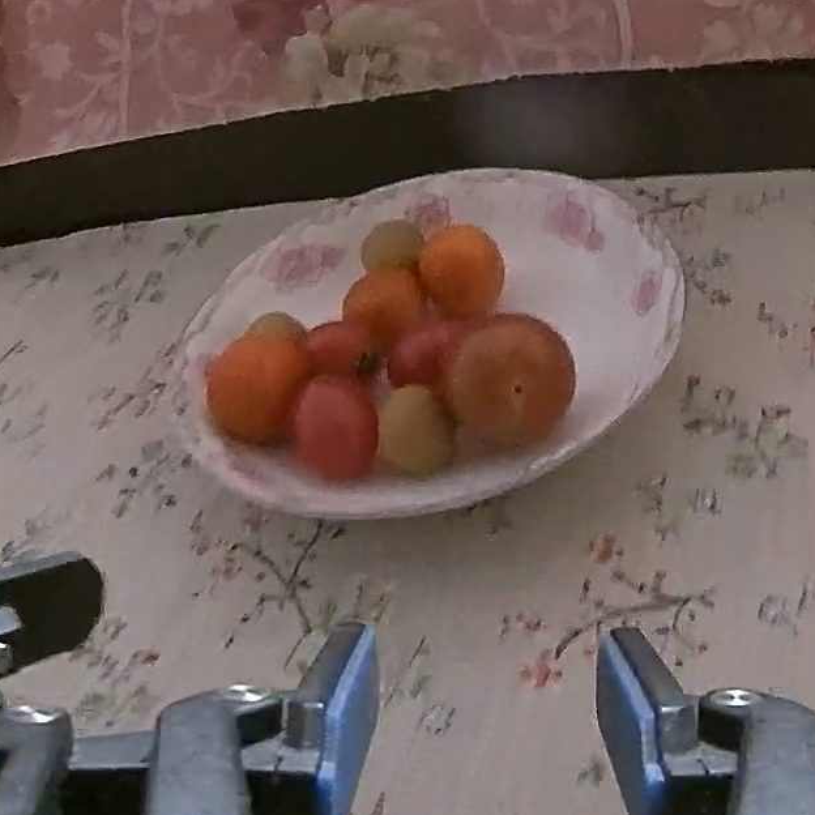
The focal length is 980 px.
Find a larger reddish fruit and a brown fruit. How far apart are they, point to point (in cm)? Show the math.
Larger reddish fruit: pixel (332, 415), depth: about 30.9 cm
Brown fruit: pixel (513, 368), depth: about 29.3 cm
Offset in the image plane: about 5.9 cm
Depth offset = 30.9 - 29.3 = 1.6 cm
Straight-line distance = sqrt(offset in the image plane^2 + depth offset^2) = sqrt(5.9^2 + 1.6^2) = 6.1 cm
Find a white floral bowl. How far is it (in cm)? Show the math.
Pixel: (593, 268)
Opposite edges: (179, 422), (680, 269)
Size in pixels = sqrt((680 - 179)^2 + (422 - 269)^2) = 524 px
True size: about 17.8 cm
Distance from the camera = focal length * true size / size in pixels = 980 * 17.8 / 524 = 33.3 cm
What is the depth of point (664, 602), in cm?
27.1
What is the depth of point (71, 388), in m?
0.401
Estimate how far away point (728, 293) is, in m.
0.360
